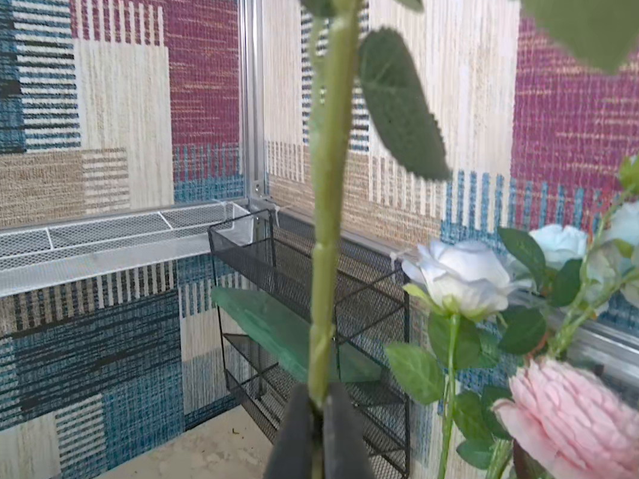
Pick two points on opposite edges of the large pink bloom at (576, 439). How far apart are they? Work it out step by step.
True size ≈ 4.9 cm
Edge pixels: (550, 473), (614, 393)
Size in the image = √((614 - 550)² + (473 - 393)²) = 102 px
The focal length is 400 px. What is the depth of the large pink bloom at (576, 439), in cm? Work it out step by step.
Depth = focal length · true size / size in the image = 400 · 4.9 / 102 = 19.2 cm
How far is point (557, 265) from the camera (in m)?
0.30
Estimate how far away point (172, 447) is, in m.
0.72
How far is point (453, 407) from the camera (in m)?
0.30
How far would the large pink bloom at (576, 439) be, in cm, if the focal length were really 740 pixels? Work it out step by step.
Depth = focal length · true size / size in the image = 740 · 4.9 / 102 = 35.5 cm
